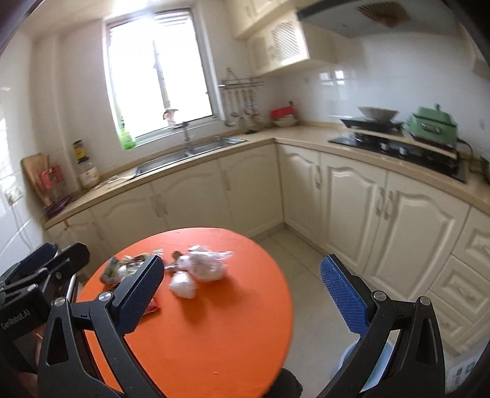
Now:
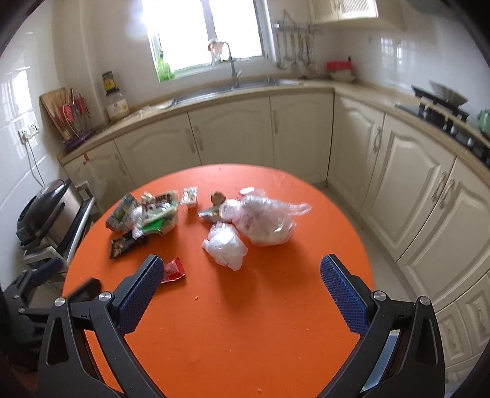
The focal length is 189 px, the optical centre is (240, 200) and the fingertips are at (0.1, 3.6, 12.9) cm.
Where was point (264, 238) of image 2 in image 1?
[206, 277]
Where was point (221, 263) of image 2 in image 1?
[181, 296]
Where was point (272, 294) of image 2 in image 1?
[216, 311]
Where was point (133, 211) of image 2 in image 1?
[118, 269]
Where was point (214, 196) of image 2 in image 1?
[174, 254]
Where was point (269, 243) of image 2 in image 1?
[211, 279]
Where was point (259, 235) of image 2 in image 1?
[203, 275]
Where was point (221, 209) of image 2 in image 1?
[178, 262]
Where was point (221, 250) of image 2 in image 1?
[180, 286]
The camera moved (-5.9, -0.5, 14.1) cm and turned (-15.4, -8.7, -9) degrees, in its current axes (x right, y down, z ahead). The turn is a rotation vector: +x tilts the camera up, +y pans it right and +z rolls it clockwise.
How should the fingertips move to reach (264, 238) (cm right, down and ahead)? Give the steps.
Match in image 1: (206, 277)
Lens distortion: too large to triangulate
Estimated depth ≈ 24.2 cm
Right of the camera = (x - centre x) × depth / focal length = (264 - 240) × 24.2 / 189 = 3.1 cm
Down from the camera = (y - centre y) × depth / focal length = (238 - 200) × 24.2 / 189 = 4.9 cm
From the fingertips = (right, down, depth) - fingertips = (3.1, 4.9, 24.2) - (0.1, 3.6, 12.9) = (3.0, 1.3, 11.3) cm
Between the fingers? no
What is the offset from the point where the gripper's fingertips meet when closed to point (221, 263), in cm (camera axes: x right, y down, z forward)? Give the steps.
Match in image 1: (181, 296)
Lens distortion: too large to triangulate
Estimated depth ≈ 23.0 cm
Right of the camera ≈ -2.4 cm
Down from the camera ≈ 8.0 cm
From the fingertips = (right, down, depth) - fingertips = (-2.4, 8.0, 23.0) - (0.1, 3.6, 12.9) = (-2.5, 4.4, 10.1) cm
Between the fingers? no
